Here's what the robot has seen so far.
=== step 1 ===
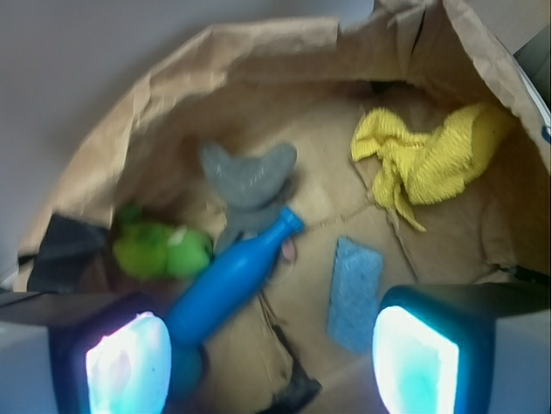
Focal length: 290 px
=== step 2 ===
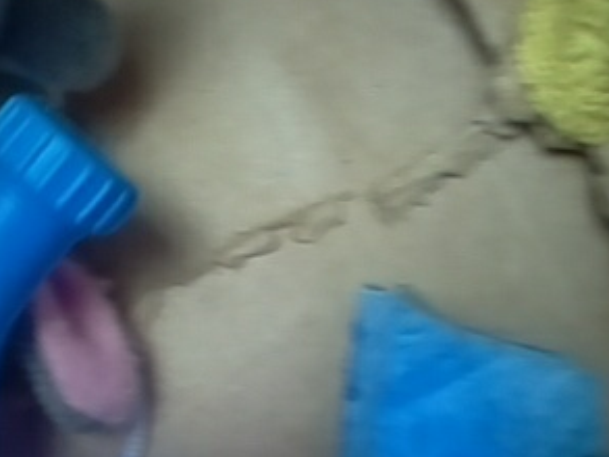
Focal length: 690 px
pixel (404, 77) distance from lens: 0.11 m
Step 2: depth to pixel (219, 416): 0.10 m
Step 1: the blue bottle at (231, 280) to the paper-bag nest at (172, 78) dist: 0.12 m
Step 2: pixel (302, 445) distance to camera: 0.10 m
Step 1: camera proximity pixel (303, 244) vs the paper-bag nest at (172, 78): the paper-bag nest at (172, 78)
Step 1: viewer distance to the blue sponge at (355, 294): 0.18 m
